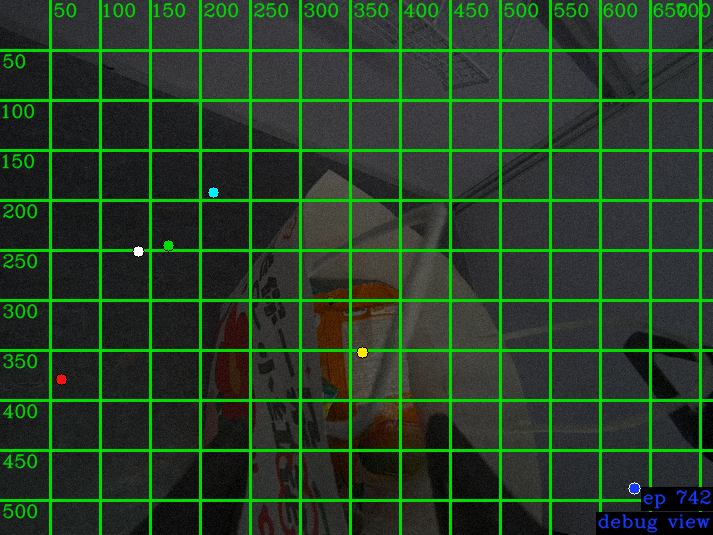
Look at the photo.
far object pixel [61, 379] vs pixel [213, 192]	pixel [213, 192]
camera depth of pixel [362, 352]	0.256 m
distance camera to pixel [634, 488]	0.585 m
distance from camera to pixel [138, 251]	0.332 m
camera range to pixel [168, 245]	0.355 m
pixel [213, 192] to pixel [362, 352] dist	0.315 m
